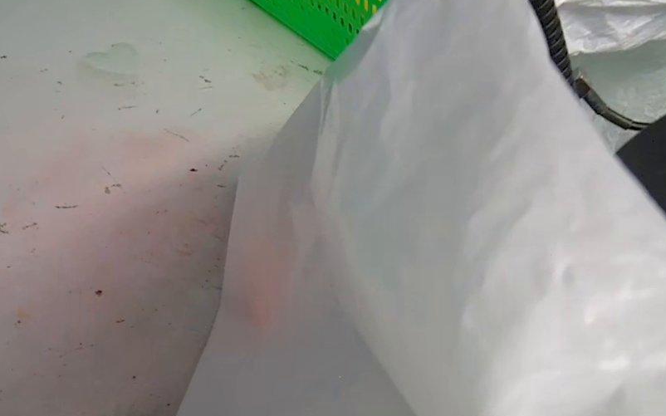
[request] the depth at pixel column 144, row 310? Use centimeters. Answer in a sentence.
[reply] Measured from the camera, pixel column 144, row 310 is 31cm away.
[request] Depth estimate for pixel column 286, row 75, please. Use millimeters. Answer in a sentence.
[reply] Pixel column 286, row 75 has a depth from the camera of 441mm.
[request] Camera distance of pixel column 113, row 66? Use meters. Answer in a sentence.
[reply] The distance from the camera to pixel column 113, row 66 is 0.43m.
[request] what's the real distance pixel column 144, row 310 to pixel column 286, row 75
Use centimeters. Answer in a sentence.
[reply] The actual distance between pixel column 144, row 310 and pixel column 286, row 75 is close to 20cm.
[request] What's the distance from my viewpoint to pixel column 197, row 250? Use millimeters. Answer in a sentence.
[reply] Seen from the camera, pixel column 197, row 250 lies at a depth of 333mm.
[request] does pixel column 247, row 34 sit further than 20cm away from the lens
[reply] Yes.
